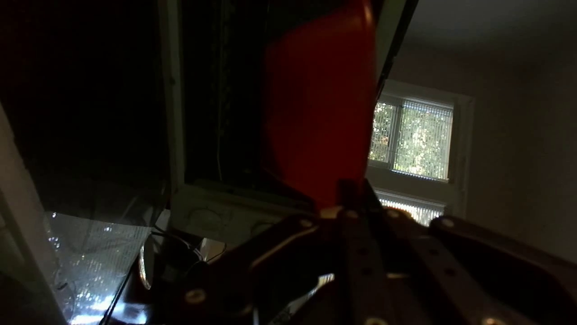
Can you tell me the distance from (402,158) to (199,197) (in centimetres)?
229.1

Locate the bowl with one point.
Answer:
[320, 104]

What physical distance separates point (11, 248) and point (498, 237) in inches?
8.20

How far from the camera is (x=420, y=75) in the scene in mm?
2377

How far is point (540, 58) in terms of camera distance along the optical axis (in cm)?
215.6

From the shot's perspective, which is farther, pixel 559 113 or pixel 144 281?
pixel 559 113

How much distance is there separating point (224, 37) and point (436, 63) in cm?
240.3

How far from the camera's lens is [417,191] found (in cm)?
238.6

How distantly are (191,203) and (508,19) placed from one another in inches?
88.11

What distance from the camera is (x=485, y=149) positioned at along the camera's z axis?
2287 mm

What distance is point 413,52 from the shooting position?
2399 mm

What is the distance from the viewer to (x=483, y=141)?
7.520ft

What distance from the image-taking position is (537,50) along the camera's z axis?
2.09 metres

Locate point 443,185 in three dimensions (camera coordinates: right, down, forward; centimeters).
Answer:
(108.7, 15.2, 236.6)

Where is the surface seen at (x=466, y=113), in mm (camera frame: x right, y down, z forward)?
(1225, -353, 2312)

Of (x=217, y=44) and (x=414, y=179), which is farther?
(x=414, y=179)

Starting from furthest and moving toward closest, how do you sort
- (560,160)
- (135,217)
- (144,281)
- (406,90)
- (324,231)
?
1. (406,90)
2. (560,160)
3. (144,281)
4. (135,217)
5. (324,231)

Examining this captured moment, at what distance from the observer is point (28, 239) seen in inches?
6.13
